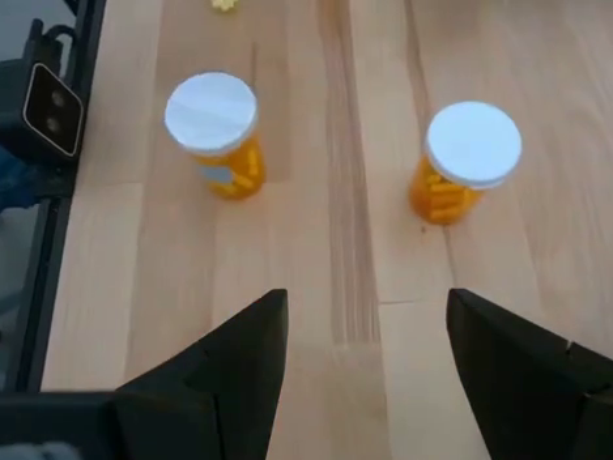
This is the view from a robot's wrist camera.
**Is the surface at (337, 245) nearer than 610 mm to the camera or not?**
yep

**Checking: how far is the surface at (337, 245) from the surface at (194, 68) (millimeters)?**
Approximately 164 mm.

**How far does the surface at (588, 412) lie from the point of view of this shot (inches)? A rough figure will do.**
About 2 in.

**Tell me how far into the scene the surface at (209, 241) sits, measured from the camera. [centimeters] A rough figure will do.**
Looks like 26 cm.

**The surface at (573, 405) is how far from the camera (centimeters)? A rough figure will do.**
I'd estimate 6 cm.

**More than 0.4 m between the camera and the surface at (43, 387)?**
nope

